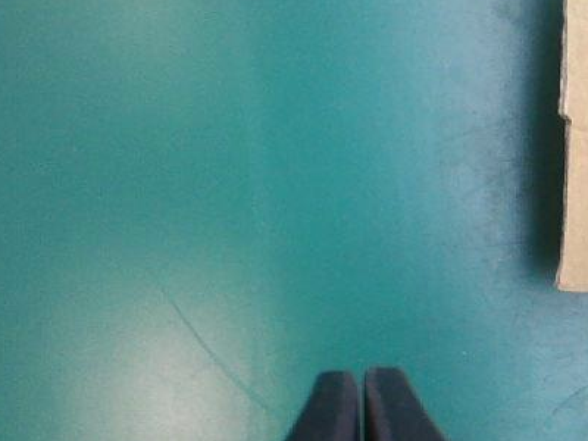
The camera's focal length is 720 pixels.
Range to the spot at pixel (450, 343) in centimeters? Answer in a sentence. By my estimate, the spot at pixel (450, 343) is 31.8 cm from the camera.
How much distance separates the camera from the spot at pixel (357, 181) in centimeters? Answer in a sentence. The picture puts the spot at pixel (357, 181) at a depth of 33.4 cm.
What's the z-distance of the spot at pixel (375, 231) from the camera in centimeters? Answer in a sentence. From the viewpoint of this photo, the spot at pixel (375, 231) is 32.9 cm away.
